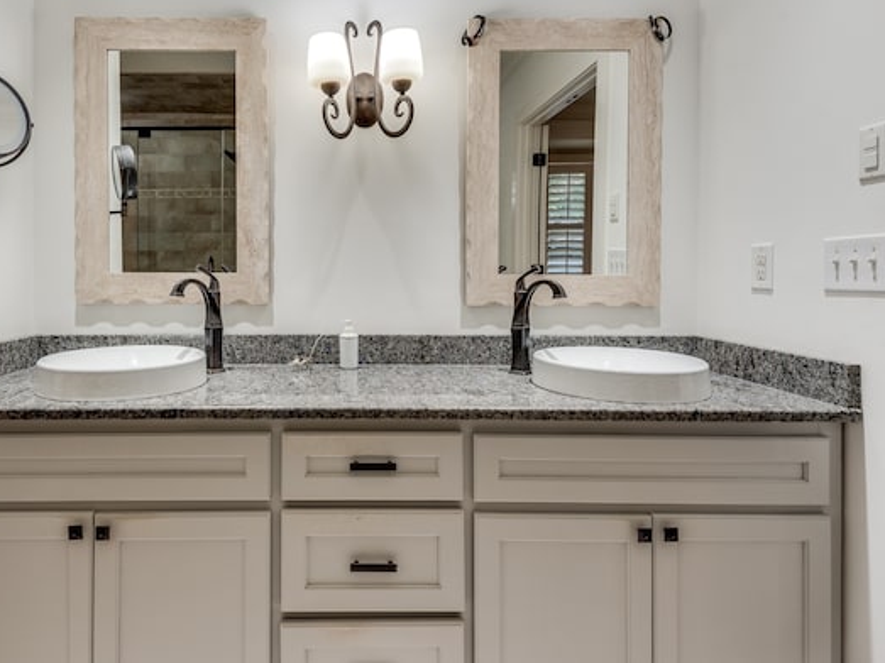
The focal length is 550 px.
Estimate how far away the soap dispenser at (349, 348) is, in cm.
155.4
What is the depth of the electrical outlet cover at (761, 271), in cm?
138.8
